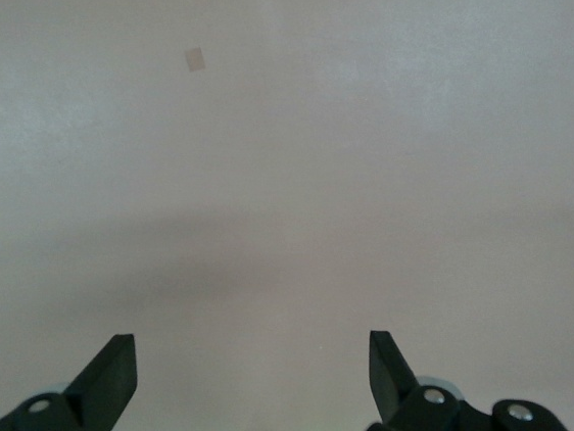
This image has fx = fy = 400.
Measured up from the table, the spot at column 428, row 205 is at 0.0 centimeters.
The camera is 57.6 centimeters above the table.
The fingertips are 42.4 centimeters off the table.
